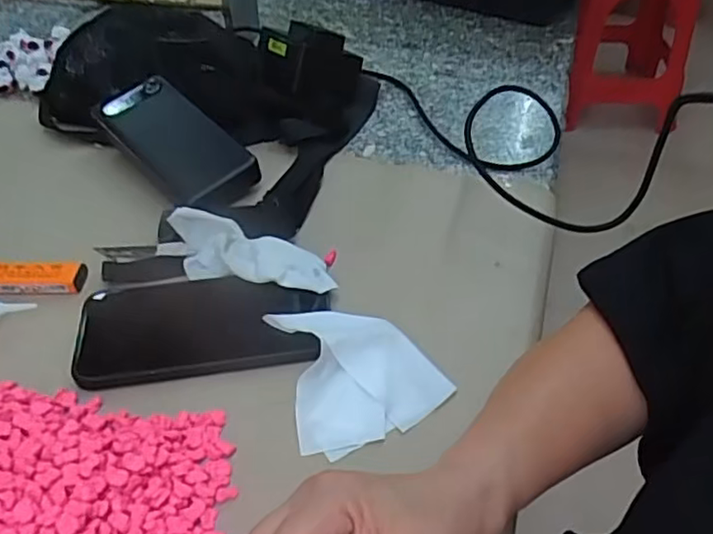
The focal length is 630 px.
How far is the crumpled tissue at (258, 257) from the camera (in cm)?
45.8
